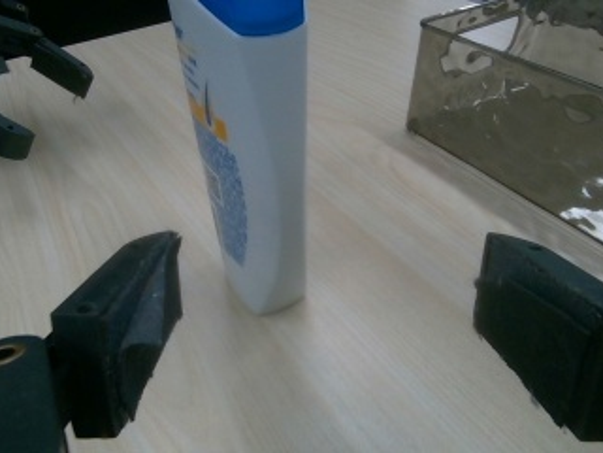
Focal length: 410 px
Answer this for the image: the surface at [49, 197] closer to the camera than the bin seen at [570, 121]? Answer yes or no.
no
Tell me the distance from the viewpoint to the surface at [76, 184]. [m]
approx. 0.271 m
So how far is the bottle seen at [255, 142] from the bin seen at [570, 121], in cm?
approx. 17.5 cm
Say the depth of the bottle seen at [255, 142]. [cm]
approx. 12.4 cm
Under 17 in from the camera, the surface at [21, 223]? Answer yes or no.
yes
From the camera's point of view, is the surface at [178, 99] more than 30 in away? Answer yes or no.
no
